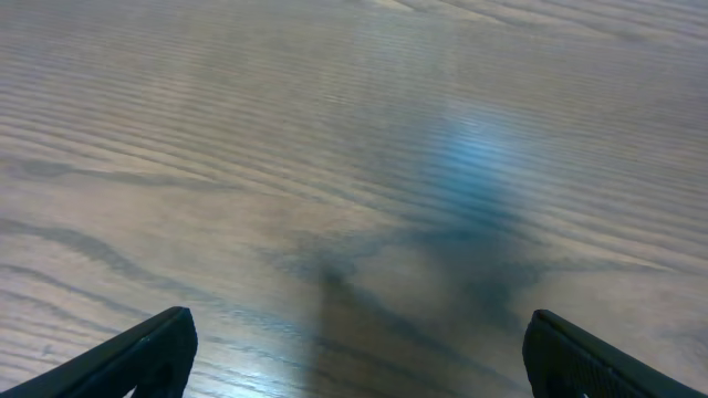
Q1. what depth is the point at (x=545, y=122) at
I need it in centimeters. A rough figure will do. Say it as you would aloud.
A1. twenty-four centimetres

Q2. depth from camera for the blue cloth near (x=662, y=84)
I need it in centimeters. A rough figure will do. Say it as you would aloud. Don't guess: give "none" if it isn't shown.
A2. none

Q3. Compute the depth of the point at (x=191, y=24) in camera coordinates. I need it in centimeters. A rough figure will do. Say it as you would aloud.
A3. twenty-nine centimetres

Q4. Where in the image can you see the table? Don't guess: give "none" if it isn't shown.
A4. (x=476, y=155)

